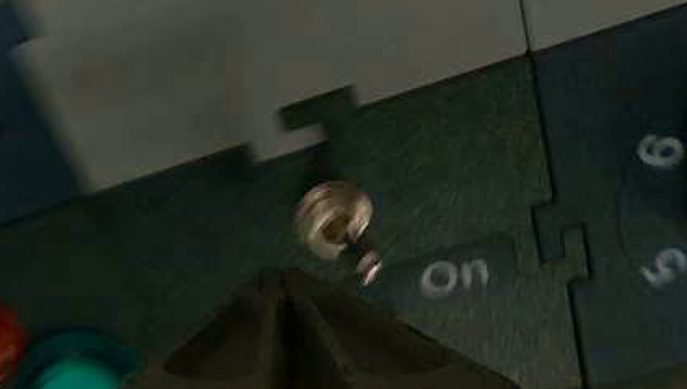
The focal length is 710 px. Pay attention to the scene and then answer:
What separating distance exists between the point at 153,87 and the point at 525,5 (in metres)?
0.08

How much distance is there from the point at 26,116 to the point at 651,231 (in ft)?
0.48

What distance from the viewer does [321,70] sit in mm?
148

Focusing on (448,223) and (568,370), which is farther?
(568,370)

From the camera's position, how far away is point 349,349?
0.10m

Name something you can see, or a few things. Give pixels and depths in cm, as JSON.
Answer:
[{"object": "top switch", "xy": [336, 222], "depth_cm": 16.4}]

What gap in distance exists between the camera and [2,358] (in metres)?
0.17

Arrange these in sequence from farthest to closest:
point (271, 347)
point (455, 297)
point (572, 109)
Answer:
point (455, 297), point (572, 109), point (271, 347)

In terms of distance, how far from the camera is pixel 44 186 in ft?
0.49

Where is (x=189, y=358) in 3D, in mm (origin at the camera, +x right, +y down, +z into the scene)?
(-21, 22, 93)

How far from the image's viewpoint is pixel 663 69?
159mm

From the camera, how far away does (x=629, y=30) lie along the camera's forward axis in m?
0.15

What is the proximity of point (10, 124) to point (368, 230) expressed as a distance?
0.276 feet

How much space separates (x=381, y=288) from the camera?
17.7 centimetres

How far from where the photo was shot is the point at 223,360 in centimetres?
9.4

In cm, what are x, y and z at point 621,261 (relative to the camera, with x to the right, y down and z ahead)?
(6.6, 1.6, 18.2)

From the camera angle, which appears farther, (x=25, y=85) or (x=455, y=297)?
(x=455, y=297)

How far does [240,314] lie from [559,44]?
8.9 centimetres
